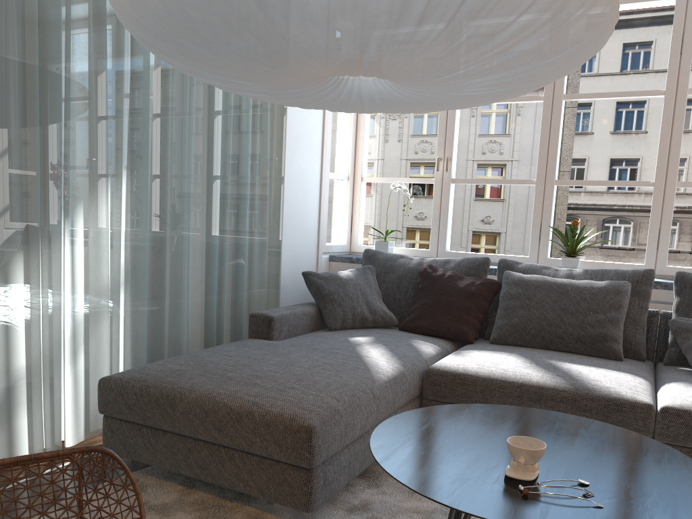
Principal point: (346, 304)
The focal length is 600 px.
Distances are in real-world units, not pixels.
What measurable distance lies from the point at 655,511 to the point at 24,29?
2406 millimetres

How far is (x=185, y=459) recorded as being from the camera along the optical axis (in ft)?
7.02

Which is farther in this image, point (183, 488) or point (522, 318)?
point (522, 318)

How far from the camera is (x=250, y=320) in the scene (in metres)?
3.10

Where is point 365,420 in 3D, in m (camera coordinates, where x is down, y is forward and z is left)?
(0.43, 2.21, -0.07)

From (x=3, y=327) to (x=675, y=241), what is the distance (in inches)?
2255

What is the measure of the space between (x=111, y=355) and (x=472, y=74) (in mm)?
1868

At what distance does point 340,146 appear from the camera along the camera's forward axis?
37943mm

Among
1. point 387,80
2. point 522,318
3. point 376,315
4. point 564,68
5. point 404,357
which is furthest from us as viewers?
point 376,315

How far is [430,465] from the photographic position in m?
1.43

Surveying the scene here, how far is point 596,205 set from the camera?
54928 millimetres

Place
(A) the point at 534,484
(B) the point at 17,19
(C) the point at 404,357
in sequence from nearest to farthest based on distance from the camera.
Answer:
(A) the point at 534,484 < (B) the point at 17,19 < (C) the point at 404,357

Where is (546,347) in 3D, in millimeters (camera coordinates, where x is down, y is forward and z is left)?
(221, 3098, -1039)

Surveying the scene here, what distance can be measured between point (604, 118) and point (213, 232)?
58.5 m

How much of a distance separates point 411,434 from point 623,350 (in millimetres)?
1895

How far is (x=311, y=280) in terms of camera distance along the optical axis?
349 cm

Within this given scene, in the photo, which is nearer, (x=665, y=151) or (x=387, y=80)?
(x=387, y=80)

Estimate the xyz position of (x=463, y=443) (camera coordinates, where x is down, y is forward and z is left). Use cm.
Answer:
(37, 159, -31)

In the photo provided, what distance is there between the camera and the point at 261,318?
3.06m

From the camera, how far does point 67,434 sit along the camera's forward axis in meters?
2.43

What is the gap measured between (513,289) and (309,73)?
1.95 m

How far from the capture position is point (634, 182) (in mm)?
3640
